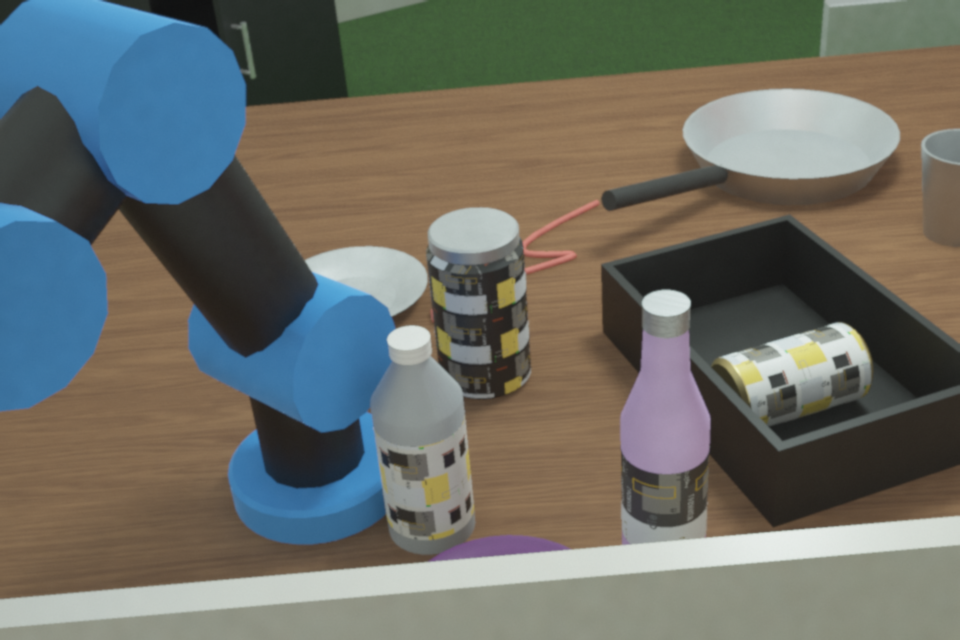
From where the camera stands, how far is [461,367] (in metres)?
1.082

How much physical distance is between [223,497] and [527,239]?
46.6 centimetres

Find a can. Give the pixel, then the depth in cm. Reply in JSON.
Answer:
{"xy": [800, 373], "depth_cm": 100.3}

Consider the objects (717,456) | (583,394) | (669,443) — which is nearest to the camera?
(669,443)

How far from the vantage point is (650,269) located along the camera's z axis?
115.2cm

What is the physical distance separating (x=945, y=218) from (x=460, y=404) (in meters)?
0.617

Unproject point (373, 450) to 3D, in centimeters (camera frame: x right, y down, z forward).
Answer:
(-8.6, 10.5, 99.8)

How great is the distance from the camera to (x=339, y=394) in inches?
35.78

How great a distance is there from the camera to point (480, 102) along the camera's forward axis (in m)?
1.660

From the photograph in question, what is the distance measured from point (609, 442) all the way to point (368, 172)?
597 mm

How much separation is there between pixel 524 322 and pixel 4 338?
521 mm

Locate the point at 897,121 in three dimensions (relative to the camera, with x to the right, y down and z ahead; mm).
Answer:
(511, -243, 1517)

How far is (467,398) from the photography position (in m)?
1.106

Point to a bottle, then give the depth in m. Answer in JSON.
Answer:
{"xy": [664, 433], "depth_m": 0.812}

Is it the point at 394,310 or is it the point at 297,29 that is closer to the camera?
the point at 394,310

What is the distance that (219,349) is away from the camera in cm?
91.1

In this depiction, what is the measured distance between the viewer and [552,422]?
3.504 feet

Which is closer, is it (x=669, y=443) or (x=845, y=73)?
(x=669, y=443)

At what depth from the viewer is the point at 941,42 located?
110.15 inches
